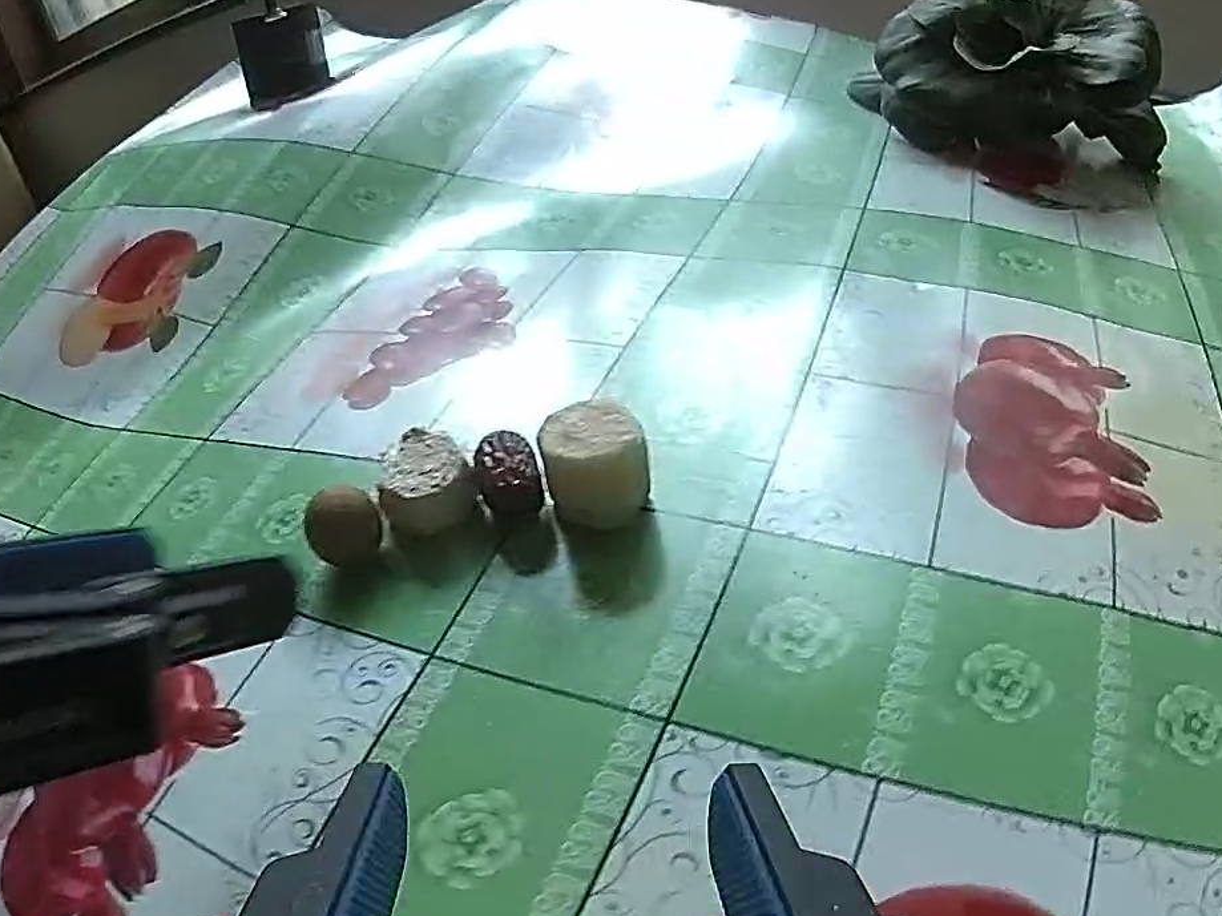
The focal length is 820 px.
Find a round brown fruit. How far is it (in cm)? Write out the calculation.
Location: (346, 523)
Endpoints: (332, 486), (353, 567)
Size in pixels = √((353 − 332)² + (567 − 486)²) = 84 px
True size ≈ 2.3 cm
Distance = focal length × true size ÷ size in pixels = 820 × 2.3 ÷ 84 = 22.5 cm
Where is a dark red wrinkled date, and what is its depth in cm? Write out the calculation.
Location: (508, 472)
Endpoints: (499, 431), (518, 526)
Size in pixels = √((518 − 499)² + (526 − 431)²) = 97 px
True size ≈ 2.6 cm
Distance = focal length × true size ÷ size in pixels = 820 × 2.6 ÷ 97 = 22.0 cm
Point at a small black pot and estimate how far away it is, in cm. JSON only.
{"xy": [281, 55], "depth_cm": 43.4}
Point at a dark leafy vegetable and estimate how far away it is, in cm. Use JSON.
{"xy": [1016, 48], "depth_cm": 29.3}
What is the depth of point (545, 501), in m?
0.225
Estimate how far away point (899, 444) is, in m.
0.213
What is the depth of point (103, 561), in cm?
18.4
